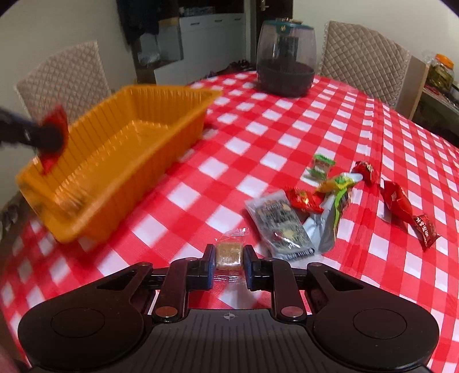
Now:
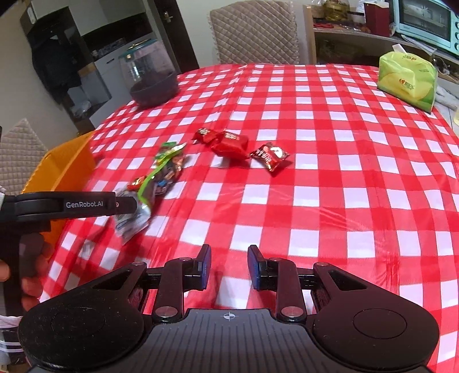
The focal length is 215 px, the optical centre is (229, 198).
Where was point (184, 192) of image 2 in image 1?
[353, 237]
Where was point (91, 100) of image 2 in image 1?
[161, 53]
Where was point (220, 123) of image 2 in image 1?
[374, 163]
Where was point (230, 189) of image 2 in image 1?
[395, 251]
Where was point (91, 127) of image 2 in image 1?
[154, 80]
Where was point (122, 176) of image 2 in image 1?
[253, 169]
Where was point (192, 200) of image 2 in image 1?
[363, 250]
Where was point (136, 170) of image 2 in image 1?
[276, 171]
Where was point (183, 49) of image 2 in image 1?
hidden
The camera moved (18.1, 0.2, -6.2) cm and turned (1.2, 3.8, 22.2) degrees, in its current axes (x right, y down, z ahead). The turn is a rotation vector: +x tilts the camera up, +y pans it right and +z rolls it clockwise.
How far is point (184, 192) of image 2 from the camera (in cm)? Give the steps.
In image 1: (353, 237)
Lens distortion: too large to triangulate
Estimated depth ≈ 26.5 cm
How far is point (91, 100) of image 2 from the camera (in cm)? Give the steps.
In image 1: (161, 53)
Lens distortion: too large to triangulate
Estimated depth ≈ 192.4 cm
